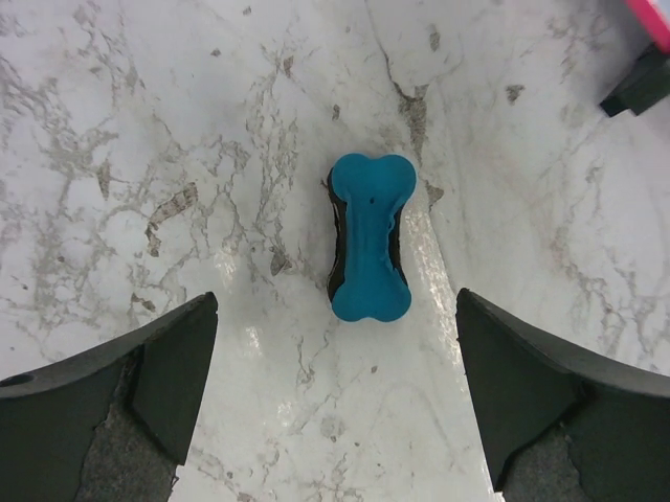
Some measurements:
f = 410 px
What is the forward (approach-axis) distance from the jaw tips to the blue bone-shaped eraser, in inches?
1.4 inches
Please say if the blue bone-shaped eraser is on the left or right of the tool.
Right
